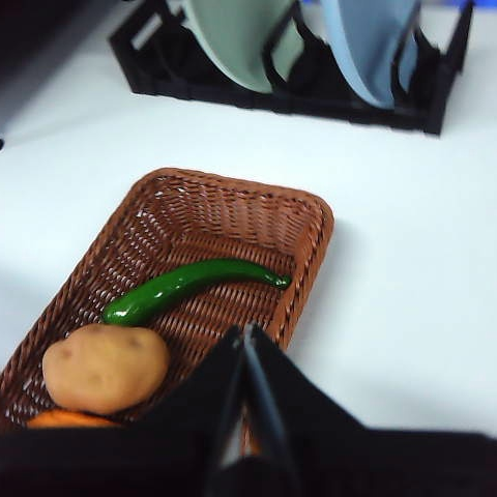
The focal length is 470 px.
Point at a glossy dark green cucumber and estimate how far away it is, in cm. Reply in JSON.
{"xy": [132, 310], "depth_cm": 38.4}
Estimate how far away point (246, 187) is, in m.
0.413
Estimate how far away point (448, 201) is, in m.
0.446
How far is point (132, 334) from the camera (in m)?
0.352
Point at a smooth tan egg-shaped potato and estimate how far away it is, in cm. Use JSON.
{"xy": [107, 368], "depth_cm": 33.4}
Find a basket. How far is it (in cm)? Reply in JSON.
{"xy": [180, 216], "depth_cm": 46.5}
